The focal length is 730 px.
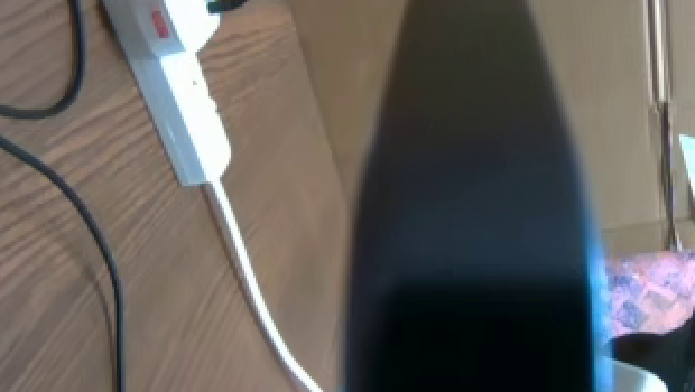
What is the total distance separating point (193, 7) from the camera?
21.14 inches

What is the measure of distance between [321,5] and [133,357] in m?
0.554

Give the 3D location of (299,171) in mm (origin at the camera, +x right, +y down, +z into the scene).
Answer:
(-51, -27, 860)

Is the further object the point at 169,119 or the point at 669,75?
the point at 669,75

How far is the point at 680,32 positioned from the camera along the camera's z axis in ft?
2.775

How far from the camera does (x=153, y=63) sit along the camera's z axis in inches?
21.60

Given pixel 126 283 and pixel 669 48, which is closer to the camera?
pixel 126 283

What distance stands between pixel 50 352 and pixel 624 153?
738 mm

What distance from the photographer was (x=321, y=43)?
3.094 ft

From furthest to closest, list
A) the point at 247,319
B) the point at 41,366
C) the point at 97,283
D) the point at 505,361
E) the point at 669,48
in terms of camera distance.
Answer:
the point at 669,48, the point at 247,319, the point at 97,283, the point at 41,366, the point at 505,361

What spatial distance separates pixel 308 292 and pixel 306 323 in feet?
0.129

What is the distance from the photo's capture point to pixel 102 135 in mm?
510

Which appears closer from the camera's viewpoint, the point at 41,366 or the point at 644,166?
the point at 41,366

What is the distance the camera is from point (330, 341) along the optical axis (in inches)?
33.93

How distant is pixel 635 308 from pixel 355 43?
0.551 meters

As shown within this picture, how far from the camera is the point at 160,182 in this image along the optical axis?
0.566 m

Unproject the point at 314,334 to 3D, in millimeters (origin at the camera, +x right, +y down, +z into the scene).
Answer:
(-33, 154, 817)

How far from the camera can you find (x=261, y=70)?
79.9cm

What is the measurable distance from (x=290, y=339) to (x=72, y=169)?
337 millimetres

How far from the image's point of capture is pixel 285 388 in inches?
28.21

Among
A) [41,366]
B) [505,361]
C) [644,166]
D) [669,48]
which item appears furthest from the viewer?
[644,166]

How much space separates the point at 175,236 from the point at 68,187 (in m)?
0.122

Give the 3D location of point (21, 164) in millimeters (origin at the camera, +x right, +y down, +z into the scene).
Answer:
(-173, -16, 433)
